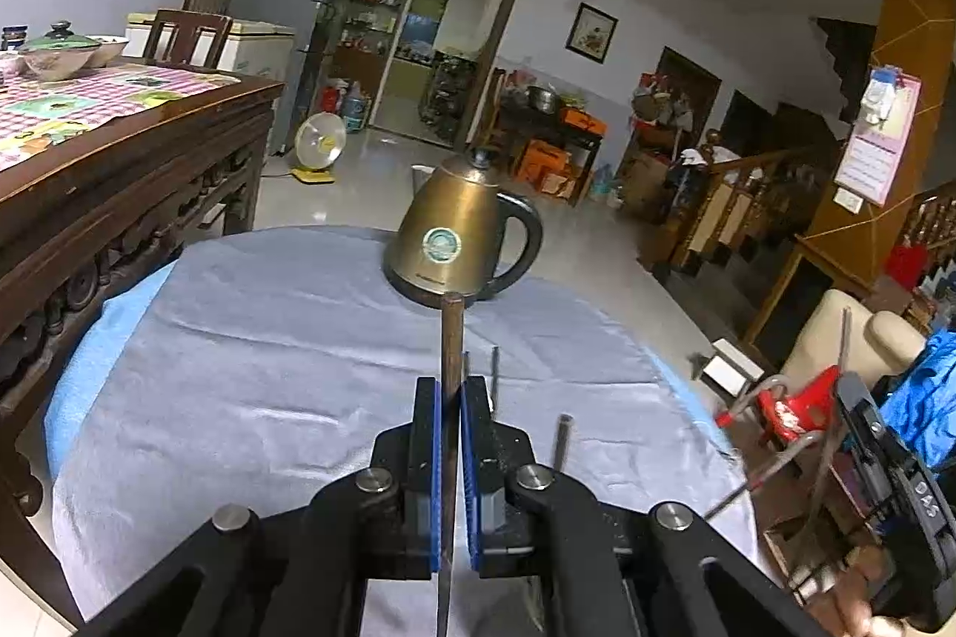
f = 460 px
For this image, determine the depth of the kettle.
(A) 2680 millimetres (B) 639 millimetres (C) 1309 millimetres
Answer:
B
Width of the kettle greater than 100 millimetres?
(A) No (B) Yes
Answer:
B
